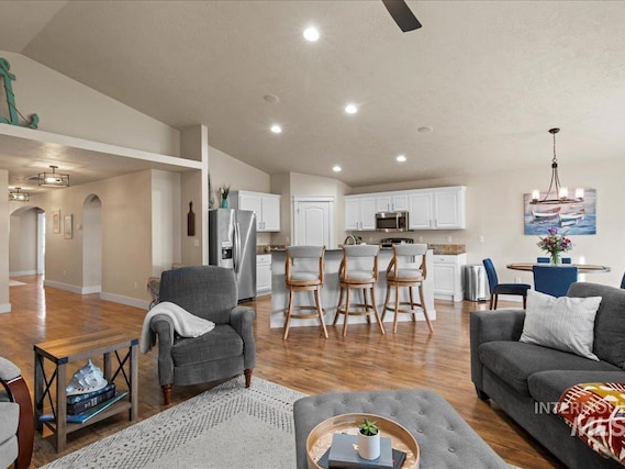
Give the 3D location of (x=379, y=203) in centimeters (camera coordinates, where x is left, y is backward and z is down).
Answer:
(-146, -774, -67)

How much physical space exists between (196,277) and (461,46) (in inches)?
132

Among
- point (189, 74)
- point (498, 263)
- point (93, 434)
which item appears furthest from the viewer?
point (498, 263)

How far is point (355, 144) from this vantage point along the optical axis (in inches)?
239

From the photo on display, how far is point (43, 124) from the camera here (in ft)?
15.6

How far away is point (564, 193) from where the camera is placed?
461cm

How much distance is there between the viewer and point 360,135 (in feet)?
18.7

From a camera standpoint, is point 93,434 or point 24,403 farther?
point 93,434

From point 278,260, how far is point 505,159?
4268 mm

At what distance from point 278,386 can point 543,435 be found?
181 centimetres

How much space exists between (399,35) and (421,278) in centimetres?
274

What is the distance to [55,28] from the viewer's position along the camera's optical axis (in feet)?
13.2

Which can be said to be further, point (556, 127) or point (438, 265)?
point (438, 265)

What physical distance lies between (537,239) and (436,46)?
423 cm

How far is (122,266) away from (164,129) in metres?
2.58

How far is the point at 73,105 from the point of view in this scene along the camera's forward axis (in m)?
5.04

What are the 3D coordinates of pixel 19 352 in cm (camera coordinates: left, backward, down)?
(312, -387, 125)

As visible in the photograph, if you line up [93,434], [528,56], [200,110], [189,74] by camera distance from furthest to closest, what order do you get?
[200,110], [189,74], [528,56], [93,434]

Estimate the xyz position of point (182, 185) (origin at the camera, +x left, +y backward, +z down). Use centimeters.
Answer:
(225, -627, -86)

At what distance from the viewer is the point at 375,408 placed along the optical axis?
1.70 m

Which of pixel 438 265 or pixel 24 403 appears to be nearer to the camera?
pixel 24 403

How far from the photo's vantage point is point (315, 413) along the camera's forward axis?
5.36ft

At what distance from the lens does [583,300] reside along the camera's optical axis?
230 centimetres
